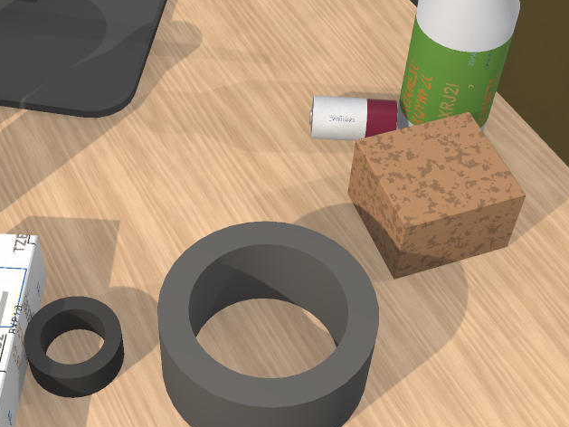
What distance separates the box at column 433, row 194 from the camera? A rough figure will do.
53 centimetres

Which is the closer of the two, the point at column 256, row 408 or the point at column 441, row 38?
the point at column 256, row 408

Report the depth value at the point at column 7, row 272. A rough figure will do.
49 centimetres

